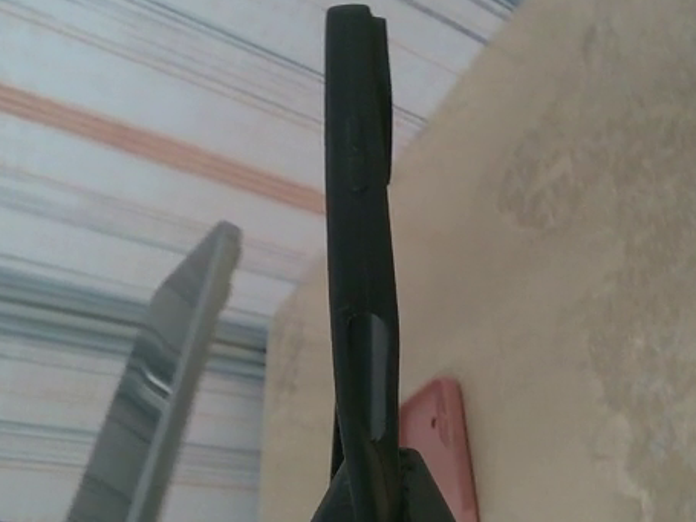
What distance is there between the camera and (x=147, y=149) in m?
0.560

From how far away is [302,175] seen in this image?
1.933 feet

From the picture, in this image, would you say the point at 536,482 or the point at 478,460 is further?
the point at 478,460

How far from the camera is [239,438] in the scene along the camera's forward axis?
0.766 m

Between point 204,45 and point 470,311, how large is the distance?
0.944 ft

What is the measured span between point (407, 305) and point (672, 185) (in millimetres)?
238

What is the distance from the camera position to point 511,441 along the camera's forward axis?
33.2 centimetres

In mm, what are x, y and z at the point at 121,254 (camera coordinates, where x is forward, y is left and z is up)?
(684, 251, 6)

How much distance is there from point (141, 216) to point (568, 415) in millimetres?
483

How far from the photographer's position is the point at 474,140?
0.450 meters

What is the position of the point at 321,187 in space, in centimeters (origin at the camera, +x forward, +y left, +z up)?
(60.4, 2.5, 7.3)

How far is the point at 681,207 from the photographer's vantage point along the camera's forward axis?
27.0 cm

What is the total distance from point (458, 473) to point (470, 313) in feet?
0.341

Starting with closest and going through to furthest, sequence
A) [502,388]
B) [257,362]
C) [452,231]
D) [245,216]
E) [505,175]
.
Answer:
[502,388] < [505,175] < [452,231] < [245,216] < [257,362]

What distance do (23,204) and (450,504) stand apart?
0.507 metres

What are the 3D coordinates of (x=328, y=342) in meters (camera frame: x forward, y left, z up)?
(0.607, 0.019, -0.082)

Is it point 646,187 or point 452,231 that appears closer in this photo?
point 646,187

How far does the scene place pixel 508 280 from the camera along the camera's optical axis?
0.371 metres

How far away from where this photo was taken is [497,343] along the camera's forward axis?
365 mm

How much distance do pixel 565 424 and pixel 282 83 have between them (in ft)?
1.143

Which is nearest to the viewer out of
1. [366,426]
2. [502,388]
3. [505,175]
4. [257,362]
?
[366,426]

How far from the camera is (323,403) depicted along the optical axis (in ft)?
1.903

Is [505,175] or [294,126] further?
[294,126]
